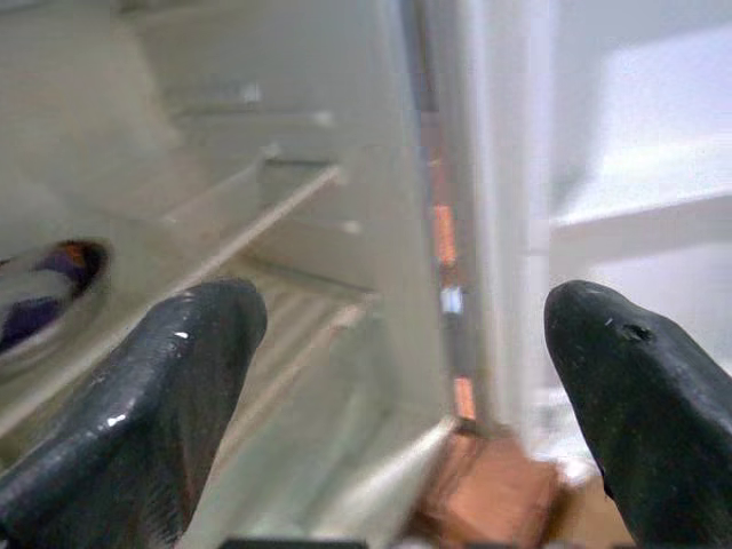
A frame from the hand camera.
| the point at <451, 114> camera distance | 35.7 centimeters |
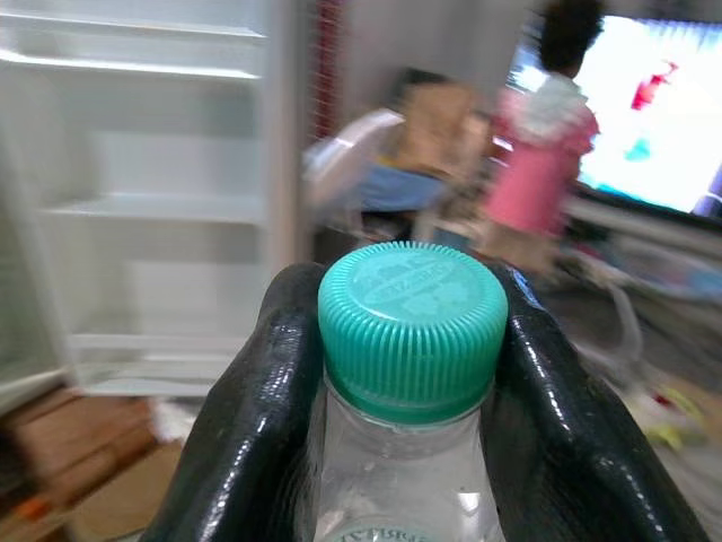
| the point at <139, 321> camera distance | 84.7 centimeters |
